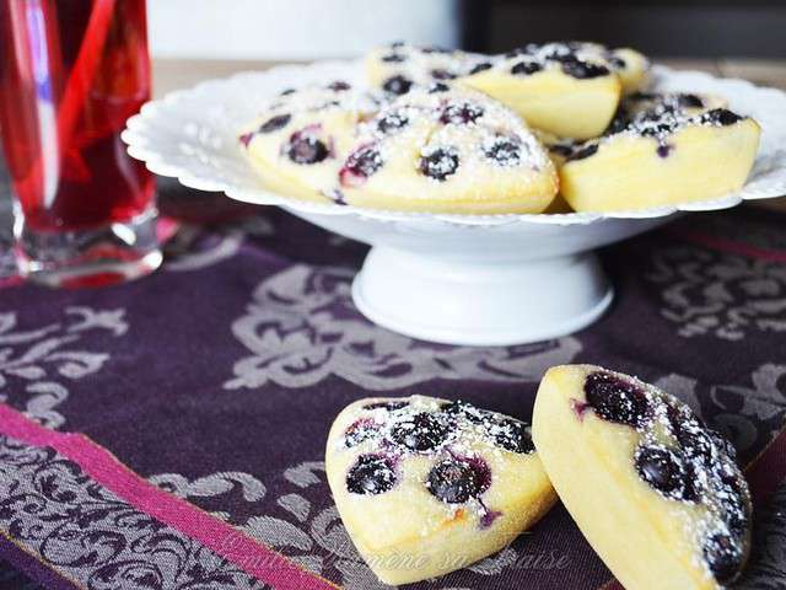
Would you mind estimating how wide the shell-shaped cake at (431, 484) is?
approx. 62 mm
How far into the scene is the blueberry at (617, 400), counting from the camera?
approx. 400 mm
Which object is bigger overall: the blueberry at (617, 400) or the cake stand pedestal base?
the cake stand pedestal base
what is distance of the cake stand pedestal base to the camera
approx. 534 mm
